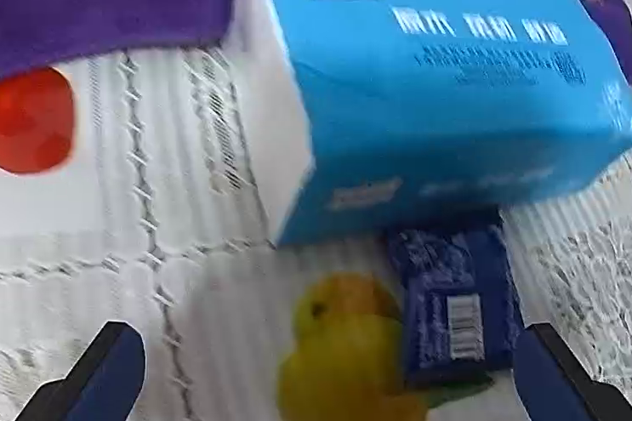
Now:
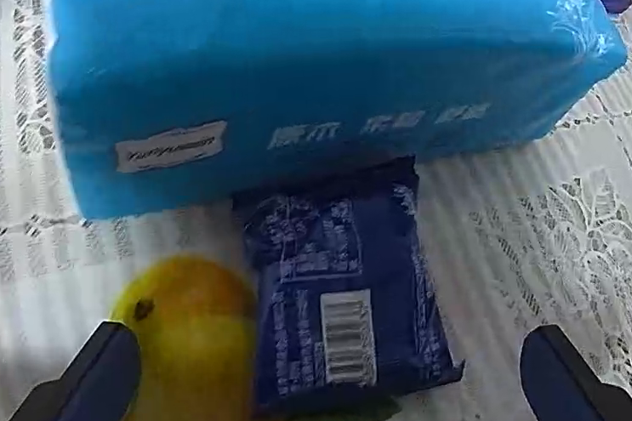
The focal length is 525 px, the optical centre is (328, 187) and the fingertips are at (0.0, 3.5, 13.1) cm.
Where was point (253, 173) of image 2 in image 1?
[392, 214]
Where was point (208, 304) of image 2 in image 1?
[363, 306]
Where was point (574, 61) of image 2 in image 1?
[613, 140]
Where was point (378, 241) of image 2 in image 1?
[483, 262]
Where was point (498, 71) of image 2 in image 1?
[563, 148]
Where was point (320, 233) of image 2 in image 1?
[447, 256]
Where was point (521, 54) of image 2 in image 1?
[580, 138]
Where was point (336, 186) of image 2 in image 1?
[448, 225]
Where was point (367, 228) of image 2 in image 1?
[476, 252]
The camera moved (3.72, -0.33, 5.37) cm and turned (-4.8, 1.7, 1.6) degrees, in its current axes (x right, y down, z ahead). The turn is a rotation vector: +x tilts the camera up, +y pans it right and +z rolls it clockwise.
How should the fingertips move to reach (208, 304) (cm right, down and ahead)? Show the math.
Match in image 1: (363, 306)
Lens distortion: small
Without the rotation = (363, 306) rotated by (4.8, -1.7, -1.6) degrees = (350, 260)
Parallax in x = 350 − 208 = 142 px
Pixels from centre = 350 − 328 = 22 px
Depth = (focal length × move right − pixels from centre × move ahead) ÷ parallax = (525 × 3.72 − 22 × 5.37) ÷ 142 = (1953 − 118.14) ÷ 142 = 1834.86 ÷ 142 = 12.9 cm
Right of the camera ≈ -3.1 cm
Down from the camera ≈ 3.0 cm
From the fingertips = (right, down, depth) − fingertips = (-3.1, 3.0, 12.9) − (0.0, 3.5, 13.1) = (-3.1, -0.5, -0.2) cm
Between the fingers? maybe
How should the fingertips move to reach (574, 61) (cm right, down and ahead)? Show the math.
Match in image 1: (613, 140)
Lens distortion: too large to triangulate
Depth ≈ 12.7 cm
Right of the camera ≈ 6.6 cm
Down from the camera ≈ -3.4 cm
From the fingertips = (right, down, depth) − fingertips = (6.6, -3.4, 12.7) − (0.0, 3.5, 13.1) = (6.6, -6.9, -0.4) cm
Between the fingers? no
